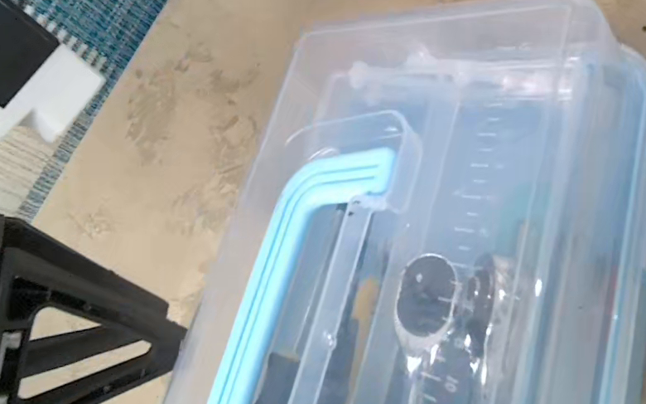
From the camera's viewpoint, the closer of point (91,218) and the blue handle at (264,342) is the blue handle at (264,342).
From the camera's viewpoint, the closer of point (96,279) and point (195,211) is point (96,279).
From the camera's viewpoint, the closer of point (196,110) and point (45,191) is point (196,110).
